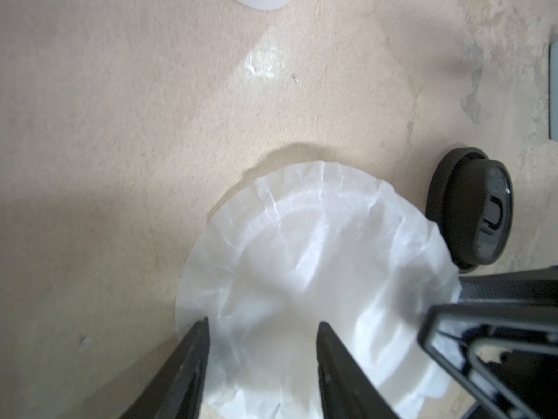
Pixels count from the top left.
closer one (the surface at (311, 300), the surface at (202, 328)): surface at (202, 328)
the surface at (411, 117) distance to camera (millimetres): 155
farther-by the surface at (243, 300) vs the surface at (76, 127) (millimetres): 28
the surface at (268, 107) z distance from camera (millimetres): 103
